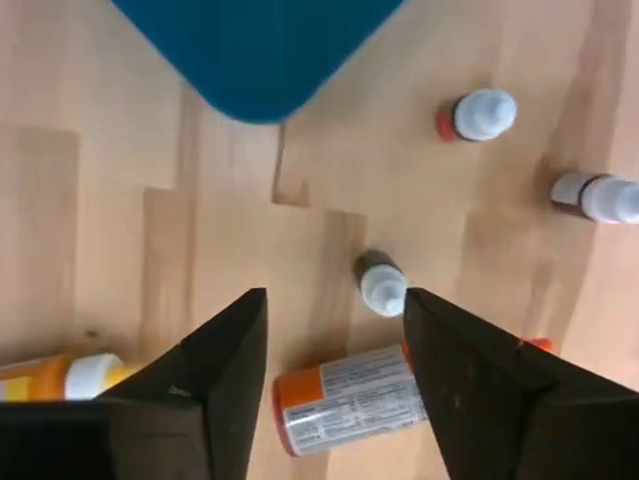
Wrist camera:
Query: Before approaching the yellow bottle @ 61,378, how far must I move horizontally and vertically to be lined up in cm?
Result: 11.4 to the left, 6.5 down
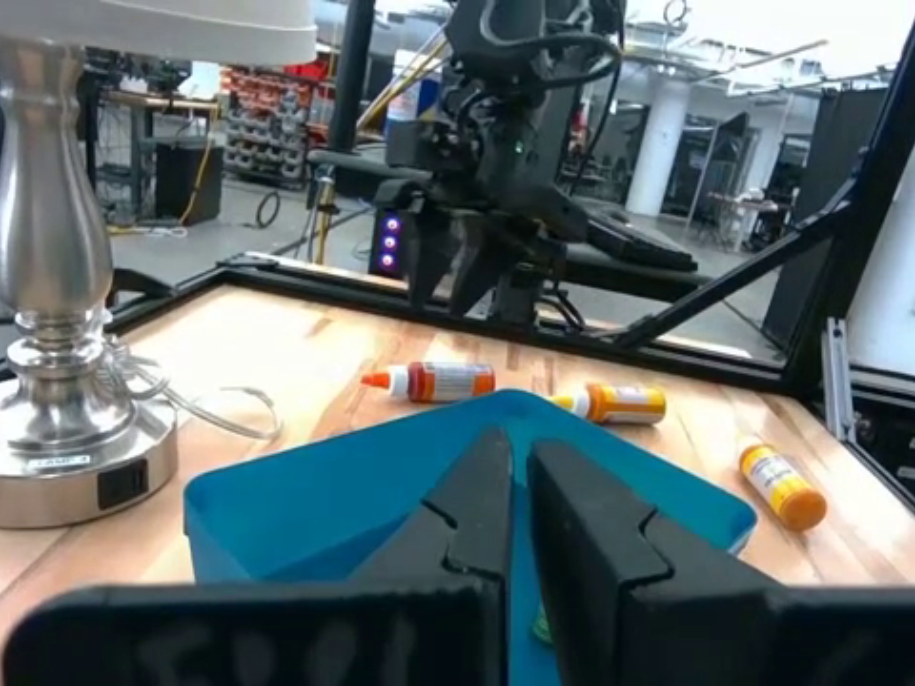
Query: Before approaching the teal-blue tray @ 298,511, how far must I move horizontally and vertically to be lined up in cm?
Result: 10.5 to the left, 14.3 down
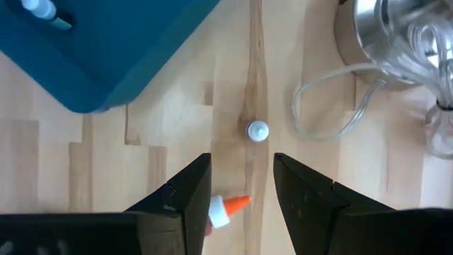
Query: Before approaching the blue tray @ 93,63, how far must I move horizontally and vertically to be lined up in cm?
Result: 14.3 to the left, 3.5 up
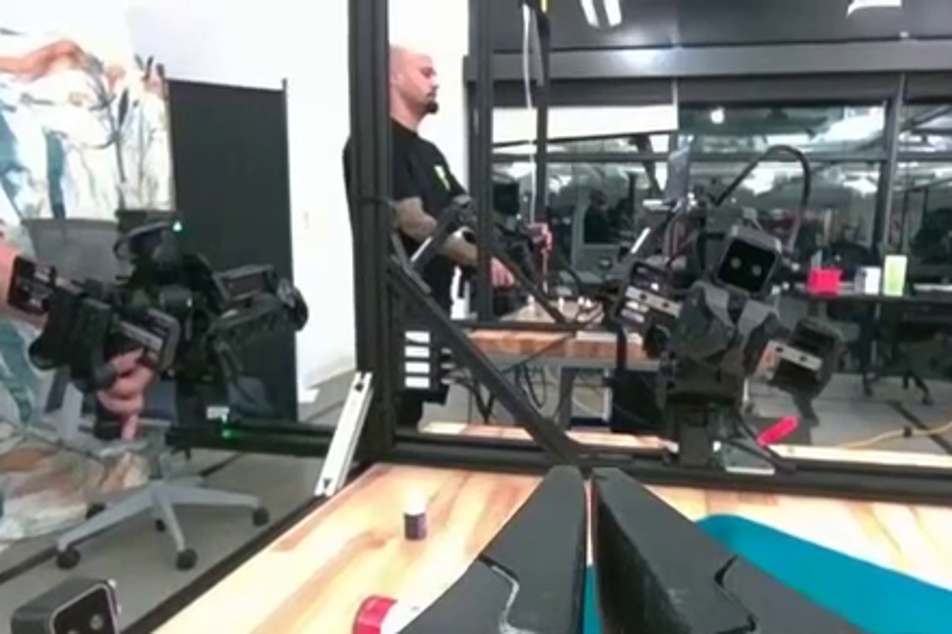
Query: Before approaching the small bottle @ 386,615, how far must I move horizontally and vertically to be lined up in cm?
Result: 10.2 to the left, 23.0 down
